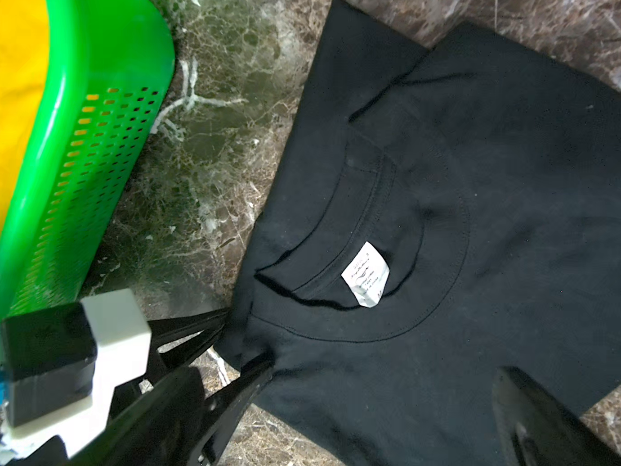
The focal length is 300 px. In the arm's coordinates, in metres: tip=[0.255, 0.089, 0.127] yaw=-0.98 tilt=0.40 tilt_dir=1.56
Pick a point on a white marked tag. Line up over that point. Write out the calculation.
White marked tag: at (367, 272)
Where the gripper would land: (399, 250)
Offset right in the image ≈ -0.020 m
Offset up in the image ≈ -0.017 m
Image right, in the arm's axes = (cos(yaw), sin(yaw)) = (cos(-0.98), sin(-0.98)) = (0.557, -0.830)
Image up, in the arm's axes = (-sin(yaw), cos(yaw)) = (0.830, 0.557)
Move = offset right × image right + offset up × image up = -0.020 × (0.557, -0.830) + (-0.017) × (0.830, 0.557) = (-0.025, 0.007) m
Goal = tip + move = (0.255, 0.089) + (-0.025, 0.007) = (0.230, 0.096) m
Distance to move = √((-0.025)² + 0.007²) = 0.026 m
Lined up before moving (within 0.02 m)? 0.026 ≥ 0.02, so no
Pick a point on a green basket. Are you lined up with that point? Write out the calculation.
Green basket: at (112, 45)
Where the gripper would land: (399, 250)
Offset right in the image ≈ -0.151 m
Offset up in the image ≈ 0.109 m
Image right, in the arm's axes = (cos(yaw), sin(yaw)) = (cos(-0.98), sin(-0.98)) = (0.557, -0.830)
Image up, in the arm's axes = (-sin(yaw), cos(yaw)) = (0.830, 0.557)
Move = offset right × image right + offset up × image up = -0.151 × (0.557, -0.830) + 0.109 × (0.830, 0.557) = (0.006, 0.186) m
Goal = tip + move = (0.255, 0.089) + (0.006, 0.186) = (0.261, 0.275) m
Distance to move = √(0.006² + 0.186²) = 0.186 m
Lined up (within 0.02 m)? 0.186 ≥ 0.02, so no
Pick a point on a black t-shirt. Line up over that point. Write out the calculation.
Black t-shirt: at (466, 156)
Where the gripper would land: (399, 250)
Offset right in the image ≈ 0.034 m
Offset up in the image ≈ 0.056 m
Image right, in the arm's axes = (cos(yaw), sin(yaw)) = (cos(-0.98), sin(-0.98)) = (0.557, -0.830)
Image up, in the arm's axes = (-sin(yaw), cos(yaw)) = (0.830, 0.557)
Move = offset right × image right + offset up × image up = 0.034 × (0.557, -0.830) + 0.056 × (0.830, 0.557) = (0.065, 0.003) m
Goal = tip + move = (0.255, 0.089) + (0.065, 0.003) = (0.320, 0.092) m
Distance to move = √(0.065² + 0.003²) = 0.065 m
Lined up before moving (within 0.02 m)? 0.065 ≥ 0.02, so no
